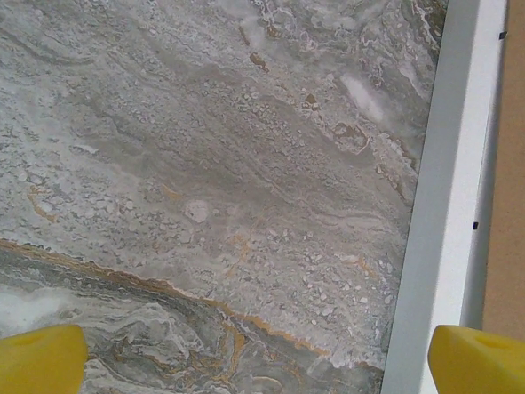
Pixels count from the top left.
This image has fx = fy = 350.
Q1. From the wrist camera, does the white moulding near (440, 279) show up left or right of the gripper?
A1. Right.

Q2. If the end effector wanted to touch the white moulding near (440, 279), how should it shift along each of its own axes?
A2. Right by 9.1 cm, then down by 3.1 cm, then forward by 7.2 cm.

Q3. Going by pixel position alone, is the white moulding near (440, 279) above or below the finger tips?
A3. Above.

